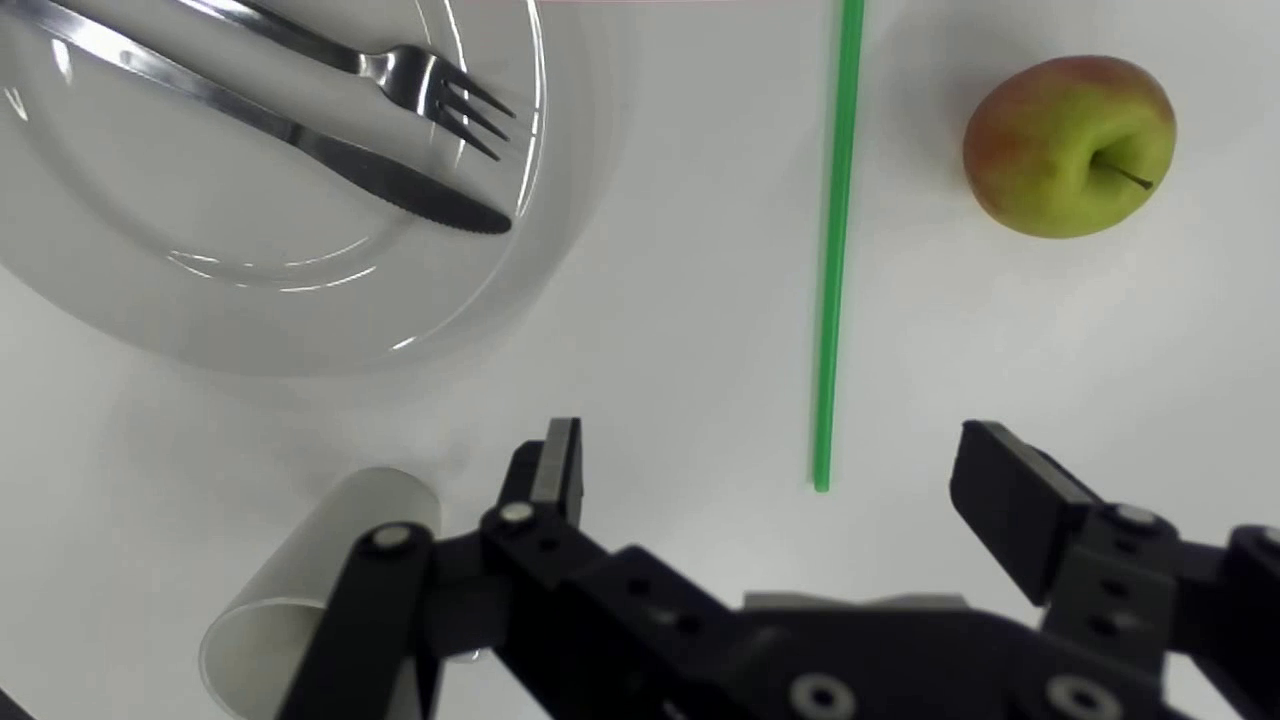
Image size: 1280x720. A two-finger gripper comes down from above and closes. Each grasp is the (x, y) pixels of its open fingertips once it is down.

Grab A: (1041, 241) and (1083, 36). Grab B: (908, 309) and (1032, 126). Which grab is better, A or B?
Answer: A

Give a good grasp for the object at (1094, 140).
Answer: [[997, 252], [1111, 23]]

